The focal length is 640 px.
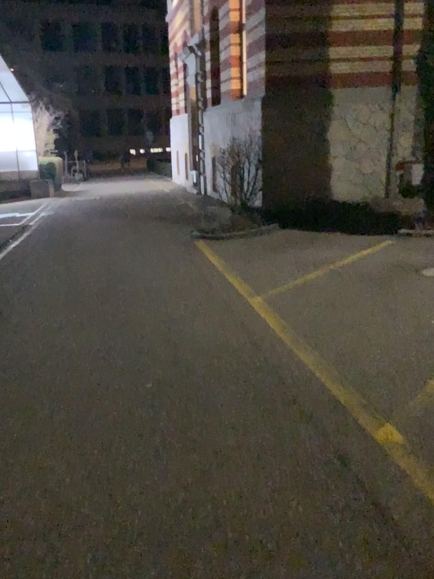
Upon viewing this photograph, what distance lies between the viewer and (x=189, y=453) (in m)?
3.28

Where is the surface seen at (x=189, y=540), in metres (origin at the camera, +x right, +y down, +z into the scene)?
(-0.11, 1.01, 2.53)

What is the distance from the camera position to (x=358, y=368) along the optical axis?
4369 millimetres

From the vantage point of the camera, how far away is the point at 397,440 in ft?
10.8

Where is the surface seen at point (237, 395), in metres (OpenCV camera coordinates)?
(0.13, 0.67, 4.02)

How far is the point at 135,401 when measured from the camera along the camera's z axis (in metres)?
3.99

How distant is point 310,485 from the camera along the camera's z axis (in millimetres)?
2906

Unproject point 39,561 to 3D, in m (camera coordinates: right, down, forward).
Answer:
(-0.69, 1.06, 2.41)

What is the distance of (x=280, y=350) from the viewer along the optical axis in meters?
4.81

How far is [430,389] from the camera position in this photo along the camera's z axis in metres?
3.91

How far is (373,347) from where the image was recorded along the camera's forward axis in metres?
4.73

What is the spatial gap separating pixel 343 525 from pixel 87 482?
1202 mm

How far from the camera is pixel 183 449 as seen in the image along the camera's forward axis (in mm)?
3313

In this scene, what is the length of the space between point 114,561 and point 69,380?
214 centimetres
